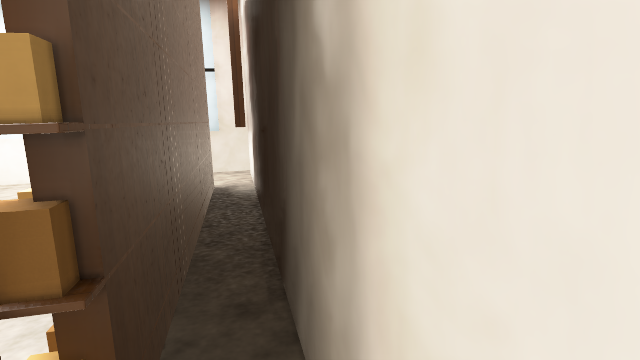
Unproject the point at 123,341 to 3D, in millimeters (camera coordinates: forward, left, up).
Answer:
(1206, 645, -530)

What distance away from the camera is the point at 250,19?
4160 mm

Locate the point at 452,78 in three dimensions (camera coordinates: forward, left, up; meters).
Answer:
(0.419, -0.151, 0.116)

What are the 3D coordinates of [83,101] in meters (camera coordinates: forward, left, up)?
(1.017, 0.654, 0.217)

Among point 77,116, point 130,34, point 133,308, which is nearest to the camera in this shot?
point 77,116

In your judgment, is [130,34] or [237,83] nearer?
[130,34]

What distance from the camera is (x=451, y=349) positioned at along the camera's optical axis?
0.459m

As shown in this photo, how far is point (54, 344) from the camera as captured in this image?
127.0cm

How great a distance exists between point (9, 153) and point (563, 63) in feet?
30.765

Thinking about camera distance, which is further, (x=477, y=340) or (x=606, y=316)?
(x=477, y=340)

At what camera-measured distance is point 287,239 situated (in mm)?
2088

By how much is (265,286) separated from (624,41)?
2443 millimetres

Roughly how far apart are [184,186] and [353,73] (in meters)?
2.303

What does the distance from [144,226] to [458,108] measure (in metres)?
1.487

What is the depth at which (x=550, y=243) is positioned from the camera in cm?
30.0

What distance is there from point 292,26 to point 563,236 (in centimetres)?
136.2

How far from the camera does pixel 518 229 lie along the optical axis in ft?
1.097

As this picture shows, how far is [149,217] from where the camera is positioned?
1.656m

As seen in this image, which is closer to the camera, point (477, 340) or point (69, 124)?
point (477, 340)

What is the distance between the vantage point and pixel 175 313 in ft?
7.080

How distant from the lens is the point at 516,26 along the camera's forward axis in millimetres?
320

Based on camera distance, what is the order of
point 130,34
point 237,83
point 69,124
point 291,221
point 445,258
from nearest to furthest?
point 445,258 < point 69,124 < point 130,34 < point 291,221 < point 237,83

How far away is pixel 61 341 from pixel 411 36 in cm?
125.5
